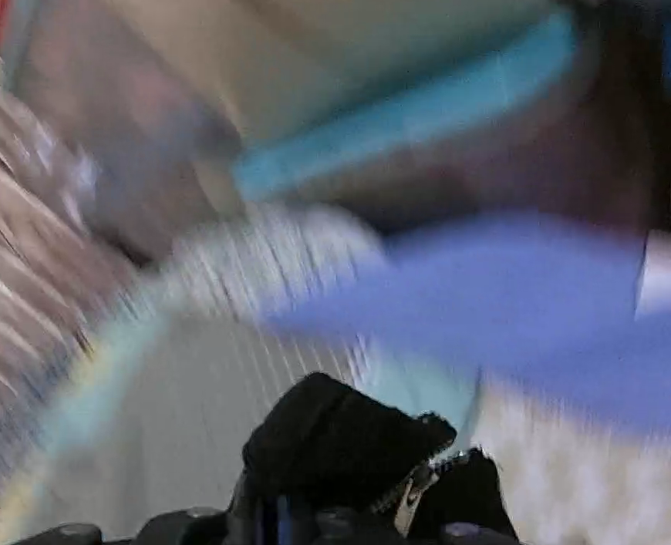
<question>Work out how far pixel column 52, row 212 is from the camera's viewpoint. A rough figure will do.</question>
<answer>107 cm</answer>
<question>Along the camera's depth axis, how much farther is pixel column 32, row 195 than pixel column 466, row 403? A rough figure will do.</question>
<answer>71 cm</answer>
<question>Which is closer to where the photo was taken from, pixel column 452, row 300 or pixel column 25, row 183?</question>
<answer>Pixel column 452, row 300</answer>
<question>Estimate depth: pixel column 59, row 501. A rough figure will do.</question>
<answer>48 cm</answer>
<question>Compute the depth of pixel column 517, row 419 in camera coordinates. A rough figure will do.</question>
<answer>32 cm</answer>
